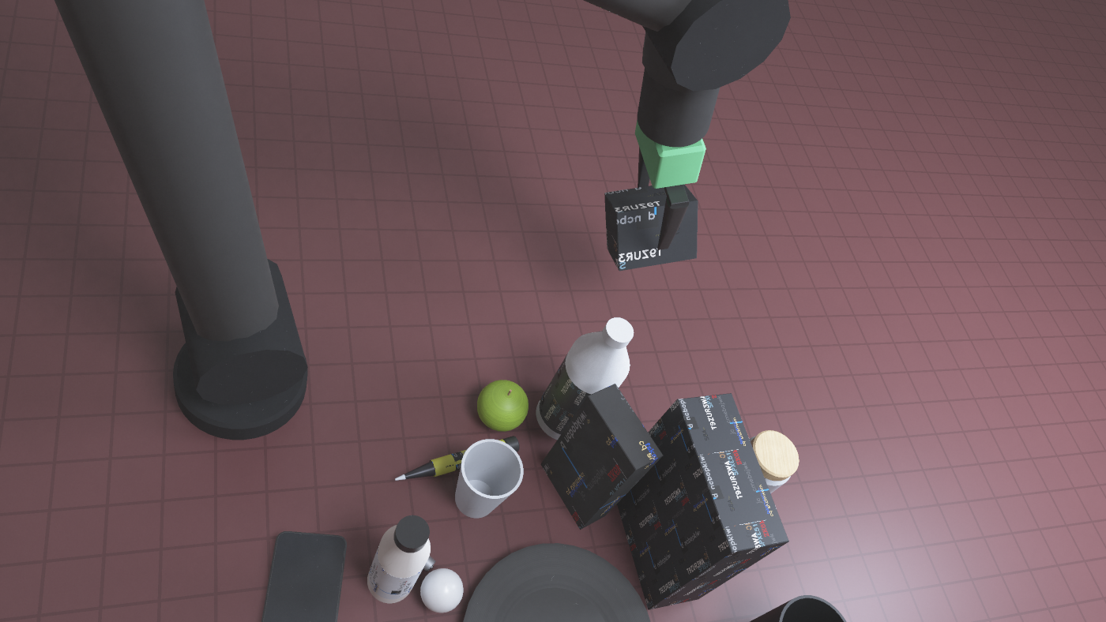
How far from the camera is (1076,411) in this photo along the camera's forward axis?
1.292 meters

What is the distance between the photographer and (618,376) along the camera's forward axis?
2.962 ft

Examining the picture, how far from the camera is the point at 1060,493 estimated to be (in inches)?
46.95

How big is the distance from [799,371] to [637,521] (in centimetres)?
37.5

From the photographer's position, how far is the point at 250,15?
1248 millimetres

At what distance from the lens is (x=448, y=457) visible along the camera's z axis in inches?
37.00

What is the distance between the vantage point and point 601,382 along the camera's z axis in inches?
35.36

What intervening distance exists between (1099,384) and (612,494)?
93.1cm

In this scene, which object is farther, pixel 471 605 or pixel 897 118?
pixel 897 118

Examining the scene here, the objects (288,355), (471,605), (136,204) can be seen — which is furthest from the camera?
(136,204)

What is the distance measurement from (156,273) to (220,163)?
17.59 inches

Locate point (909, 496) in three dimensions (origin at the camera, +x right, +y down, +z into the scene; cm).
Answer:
(46.8, 24.3, 111.5)

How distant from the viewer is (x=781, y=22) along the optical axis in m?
0.675

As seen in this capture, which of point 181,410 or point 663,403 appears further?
point 663,403

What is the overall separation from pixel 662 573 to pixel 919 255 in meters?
0.781

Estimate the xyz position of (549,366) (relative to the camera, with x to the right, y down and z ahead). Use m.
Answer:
(-0.004, 0.070, 1.064)

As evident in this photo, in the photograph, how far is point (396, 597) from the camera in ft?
2.751
